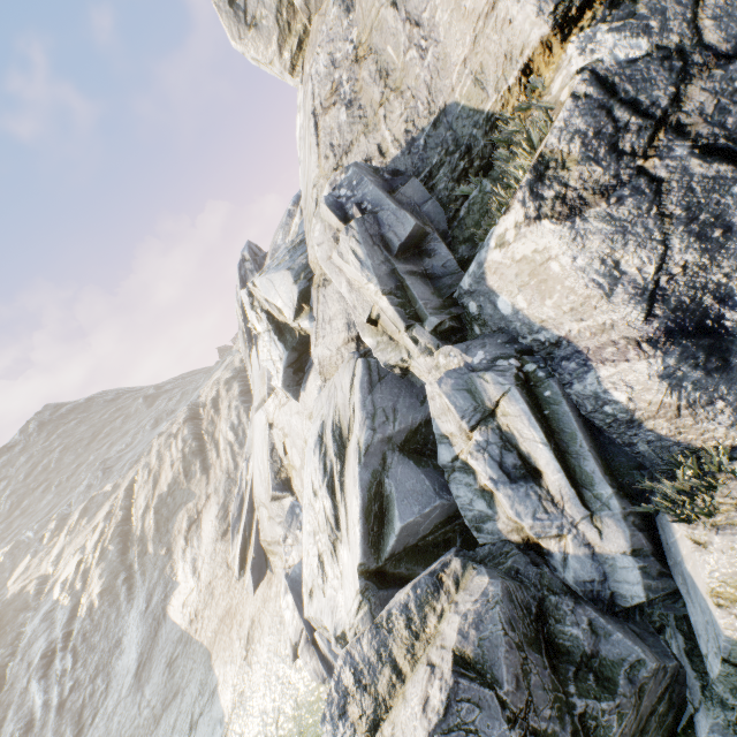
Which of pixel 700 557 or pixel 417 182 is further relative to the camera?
pixel 417 182

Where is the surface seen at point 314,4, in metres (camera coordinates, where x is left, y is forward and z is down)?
(1.62, 11.18, -11.06)

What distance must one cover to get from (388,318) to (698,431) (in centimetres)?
437

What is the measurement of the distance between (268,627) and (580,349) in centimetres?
1508

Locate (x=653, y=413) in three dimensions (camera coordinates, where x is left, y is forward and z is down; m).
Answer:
(-3.08, 3.98, 0.49)

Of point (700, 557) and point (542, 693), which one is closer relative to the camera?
point (700, 557)

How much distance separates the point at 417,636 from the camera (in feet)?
15.3

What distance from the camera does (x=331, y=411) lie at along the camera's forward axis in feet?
30.5

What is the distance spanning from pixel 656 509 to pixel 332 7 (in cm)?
1262

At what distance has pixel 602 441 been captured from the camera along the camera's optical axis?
4512 mm

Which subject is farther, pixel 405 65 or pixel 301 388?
pixel 301 388

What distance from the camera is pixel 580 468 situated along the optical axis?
14.3ft

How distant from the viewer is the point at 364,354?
29.2ft

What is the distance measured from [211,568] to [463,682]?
21.8 meters

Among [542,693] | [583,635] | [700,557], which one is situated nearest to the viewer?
[700,557]

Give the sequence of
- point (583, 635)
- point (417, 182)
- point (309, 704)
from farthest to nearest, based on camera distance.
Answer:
point (309, 704)
point (417, 182)
point (583, 635)

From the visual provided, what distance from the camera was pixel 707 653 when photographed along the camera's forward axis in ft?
10.8

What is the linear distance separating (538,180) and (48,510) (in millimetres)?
76752

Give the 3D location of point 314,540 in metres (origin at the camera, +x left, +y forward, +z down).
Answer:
(1.18, 8.15, 3.81)

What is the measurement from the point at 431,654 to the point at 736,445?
3788 mm

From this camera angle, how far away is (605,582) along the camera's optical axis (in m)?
4.11

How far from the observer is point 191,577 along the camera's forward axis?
71.9 feet

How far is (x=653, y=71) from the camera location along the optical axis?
3.95 m
